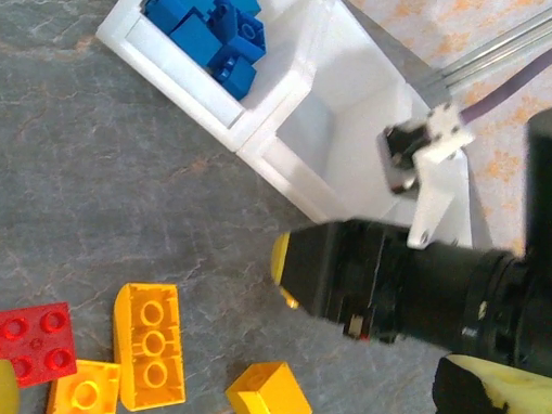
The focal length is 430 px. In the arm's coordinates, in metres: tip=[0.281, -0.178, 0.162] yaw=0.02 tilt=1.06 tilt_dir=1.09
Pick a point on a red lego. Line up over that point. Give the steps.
Red lego: pixel (33, 337)
Where the gripper would land: (44, 393)
Offset right in the picture ≈ -0.009 m
Offset up in the picture ≈ 0.021 m
Picture right, in the arm's axes = (cos(yaw), sin(yaw)) = (cos(0.02), sin(0.02)) = (1.000, 0.020)
Picture up, in the arm's axes = (-sin(yaw), cos(yaw)) = (-0.020, 1.000)
Move = offset right * picture right + offset up * picture up = -0.009 * (1.000, 0.020) + 0.021 * (-0.020, 1.000) = (-0.009, 0.021) m
Goal = tip + move = (0.281, -0.178) + (-0.009, 0.021) = (0.272, -0.157) m
Length of the move = sqrt((-0.009)^2 + 0.021^2) = 0.023 m
Lined up already (within 0.02 m)? 0.023 >= 0.02, so no
